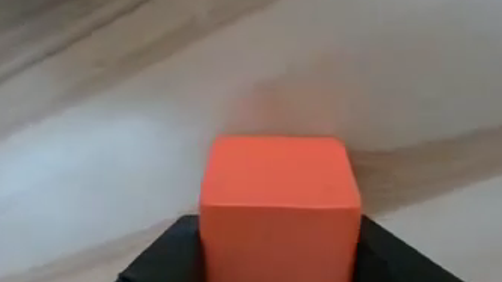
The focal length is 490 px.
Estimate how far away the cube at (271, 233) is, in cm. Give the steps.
True size: about 2.9 cm
Opposite edges: (201, 233), (359, 233)
Size in the image = 359 - 201 = 158 px
Distance = focal length * true size / size in the image = 490 * 2.9 / 158 = 9.0 cm
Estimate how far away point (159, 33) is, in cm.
10.8
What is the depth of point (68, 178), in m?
0.128
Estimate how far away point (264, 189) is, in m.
0.092
